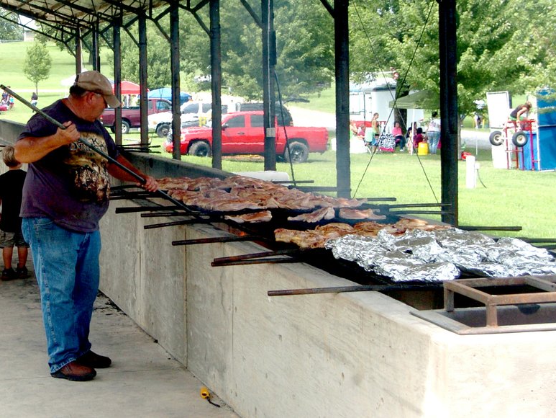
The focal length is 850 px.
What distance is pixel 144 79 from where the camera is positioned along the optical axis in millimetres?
24270

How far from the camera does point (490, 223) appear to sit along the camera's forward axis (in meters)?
14.4

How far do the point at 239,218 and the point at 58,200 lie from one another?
1.25 meters

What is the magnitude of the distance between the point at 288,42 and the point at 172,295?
35.9 meters

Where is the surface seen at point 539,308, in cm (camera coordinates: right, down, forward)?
(111, 42, 359)

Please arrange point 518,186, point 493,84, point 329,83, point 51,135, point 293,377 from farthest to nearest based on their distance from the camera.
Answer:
1. point 329,83
2. point 493,84
3. point 518,186
4. point 51,135
5. point 293,377

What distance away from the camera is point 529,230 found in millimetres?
13747

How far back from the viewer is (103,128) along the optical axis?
6.11 m

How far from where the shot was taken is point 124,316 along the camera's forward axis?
800 cm

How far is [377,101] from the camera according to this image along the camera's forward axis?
42.5m

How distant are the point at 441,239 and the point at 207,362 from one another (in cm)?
188

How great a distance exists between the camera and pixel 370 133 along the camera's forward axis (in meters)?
36.2

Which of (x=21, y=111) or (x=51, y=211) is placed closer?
(x=51, y=211)

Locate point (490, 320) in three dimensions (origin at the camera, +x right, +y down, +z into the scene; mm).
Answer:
(781, 408, 3106)

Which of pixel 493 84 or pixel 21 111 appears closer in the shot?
pixel 493 84

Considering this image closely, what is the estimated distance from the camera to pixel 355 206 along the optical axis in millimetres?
6599

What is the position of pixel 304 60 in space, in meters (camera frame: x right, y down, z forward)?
(1.36, -7.55, 43.25)

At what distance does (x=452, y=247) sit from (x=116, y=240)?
4758 millimetres

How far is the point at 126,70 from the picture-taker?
7003 cm

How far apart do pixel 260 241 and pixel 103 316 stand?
295 cm

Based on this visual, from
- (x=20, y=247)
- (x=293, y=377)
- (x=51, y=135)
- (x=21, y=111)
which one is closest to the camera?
(x=293, y=377)

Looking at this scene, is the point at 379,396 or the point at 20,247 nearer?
the point at 379,396

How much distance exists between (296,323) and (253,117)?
28.6 metres
